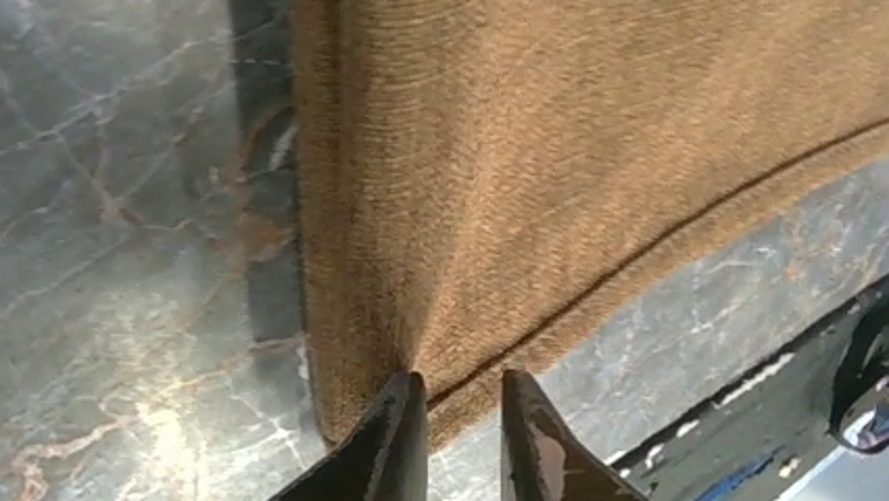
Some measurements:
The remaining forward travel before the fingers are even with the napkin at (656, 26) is 6.4 cm.
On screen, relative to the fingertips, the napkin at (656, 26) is higher.
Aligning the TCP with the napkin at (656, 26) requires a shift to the right.
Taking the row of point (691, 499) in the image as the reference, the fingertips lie above it.
